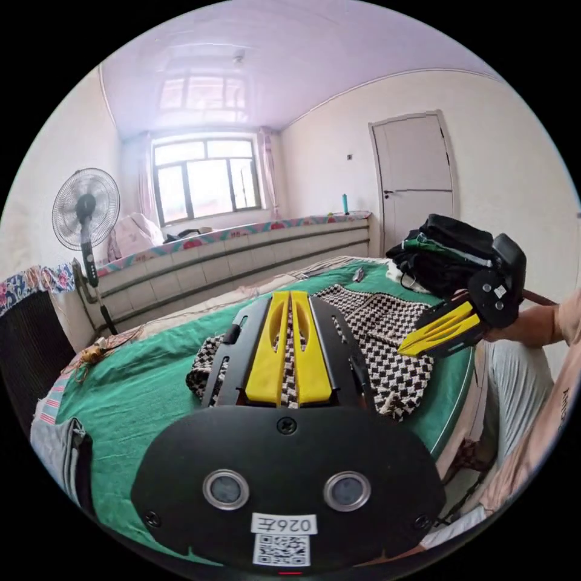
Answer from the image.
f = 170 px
Q: Looking at this photo, what's the depth of the surface at (x=336, y=158)? Round it.
A: About 2.1 meters
Q: Looking at this photo, what's the depth of the surface at (x=374, y=214)? Round it.
A: About 2.1 meters
Q: Looking at this photo, what's the depth of the surface at (x=321, y=202)? Round it.
A: About 2.7 meters
Q: Looking at this photo, what's the depth of the surface at (x=280, y=200)? Round it.
A: About 3.3 meters
Q: Looking at this photo, what's the depth of the surface at (x=235, y=205)? Round it.
A: About 2.9 meters
Q: Looking at this photo, what's the depth of the surface at (x=360, y=189)? Round it.
A: About 2.1 meters
Q: Estimate the true distance between the surface at (x=321, y=202) and the surface at (x=280, y=200). Round it.
A: About 1.0 meters
